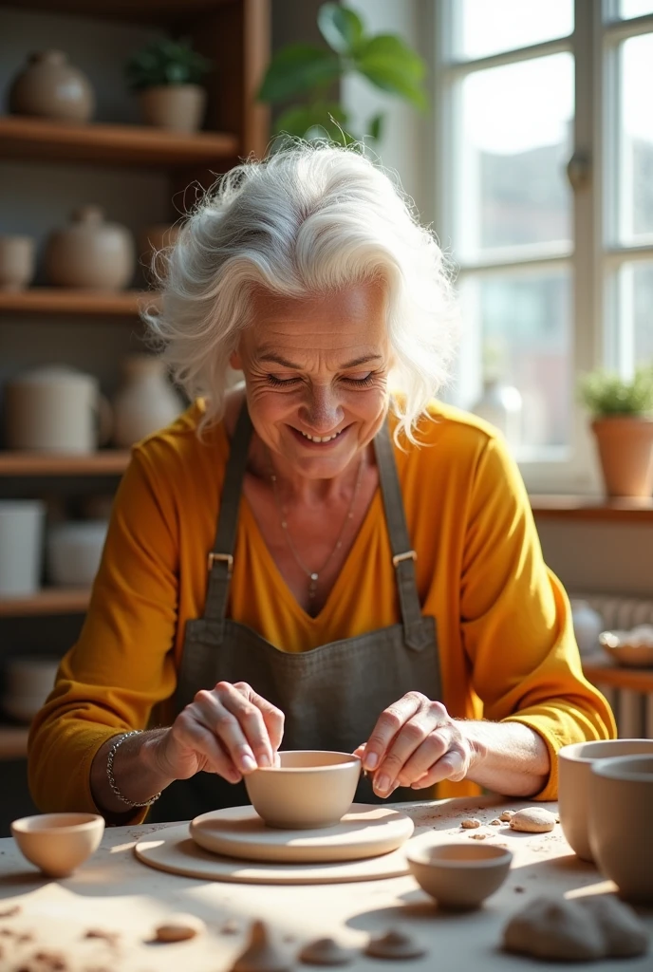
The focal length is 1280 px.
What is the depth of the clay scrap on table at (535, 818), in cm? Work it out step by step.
Endpoints: (510, 818), (556, 822)
Real size ≈ 4.7 cm
Size in pixels = sqrt((556 - 510)^2 + (822 - 818)^2) = 46 px
Depth = focal length * real size / size in pixels = 1280 * 4.7 / 46 = 130.8 cm
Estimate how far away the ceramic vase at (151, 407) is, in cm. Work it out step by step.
Endpoints: (132, 356), (132, 447)
Real size ≈ 24.4 cm
Size in pixels = 447 - 356 = 91 px
Depth = focal length * real size / size in pixels = 1280 * 24.4 / 91 = 343.2 cm
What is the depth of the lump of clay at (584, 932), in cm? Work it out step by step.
Endpoints: (501, 937), (647, 929)
Real size ≈ 10.7 cm
Size in pixels = sqrt((647 - 501)^2 + (937 - 929)^2) = 146 px
Depth = focal length * real size / size in pixels = 1280 * 10.7 / 146 = 93.8 cm
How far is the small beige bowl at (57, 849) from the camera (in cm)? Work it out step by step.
Endpoints: (11, 831), (104, 831)
Real size ≈ 8.3 cm
Size in pixels = 104 - 11 = 93 px
Depth = focal length * real size / size in pixels = 1280 * 8.3 / 93 = 114.2 cm
